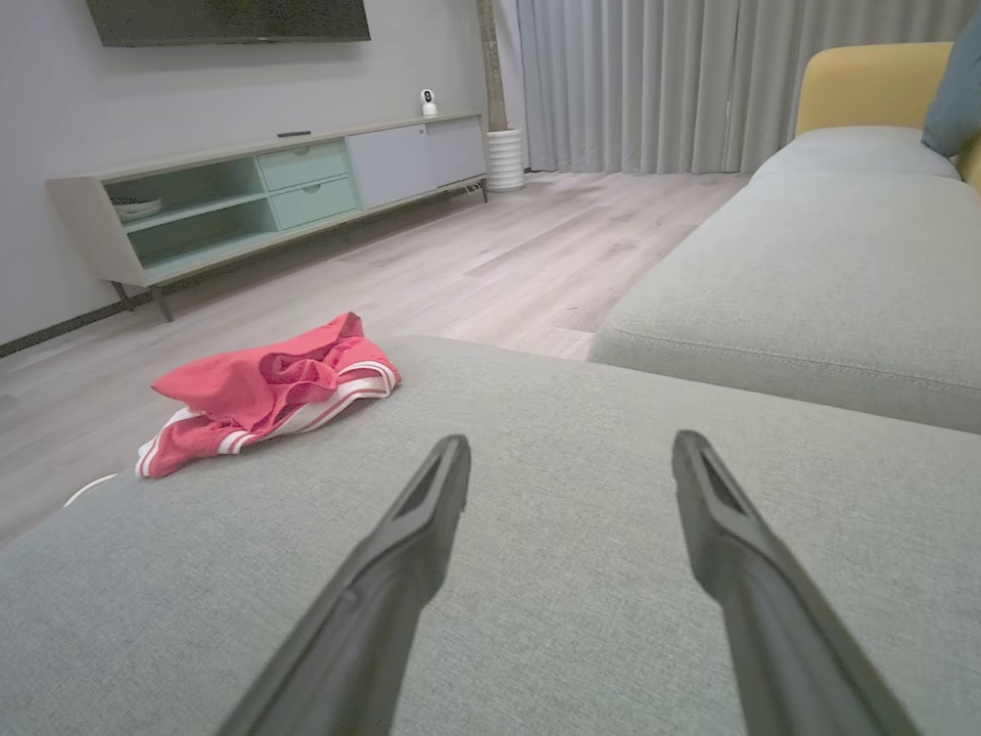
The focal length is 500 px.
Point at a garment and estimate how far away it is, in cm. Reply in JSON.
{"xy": [268, 393], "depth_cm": 42.9}
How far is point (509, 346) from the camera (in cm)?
141.7
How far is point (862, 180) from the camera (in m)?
1.188
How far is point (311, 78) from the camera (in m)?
2.379
